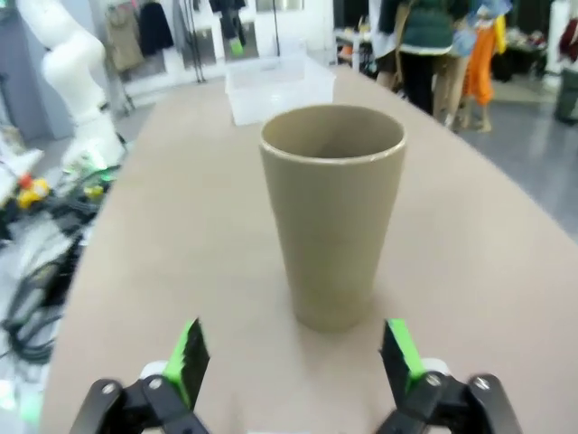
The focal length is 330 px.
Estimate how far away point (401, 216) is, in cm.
36.2
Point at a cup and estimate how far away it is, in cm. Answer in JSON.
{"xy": [323, 174], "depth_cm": 15.6}
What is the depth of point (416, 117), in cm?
59.0
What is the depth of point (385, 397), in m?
0.210
